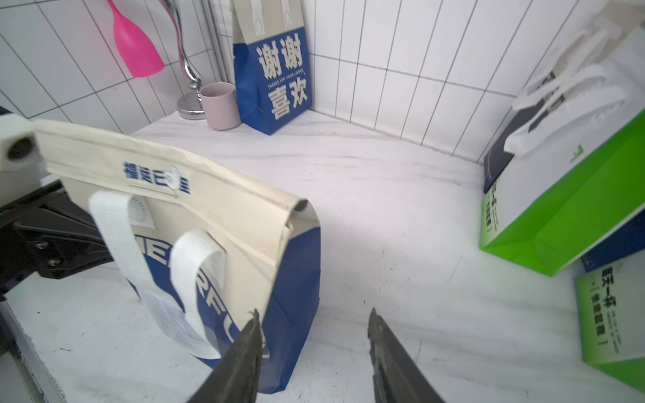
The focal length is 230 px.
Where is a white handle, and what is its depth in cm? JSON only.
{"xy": [111, 205], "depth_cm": 14.6}
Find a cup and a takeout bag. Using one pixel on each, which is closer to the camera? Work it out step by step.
Cup: at (218, 94), depth ≈ 62.6 cm
Takeout bag: at (274, 83), depth ≈ 55.2 cm
Comparison: 55.2 < 62.6
Closer to the camera: takeout bag
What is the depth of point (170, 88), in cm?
72.5
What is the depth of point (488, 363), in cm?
27.9
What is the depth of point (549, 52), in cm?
39.5
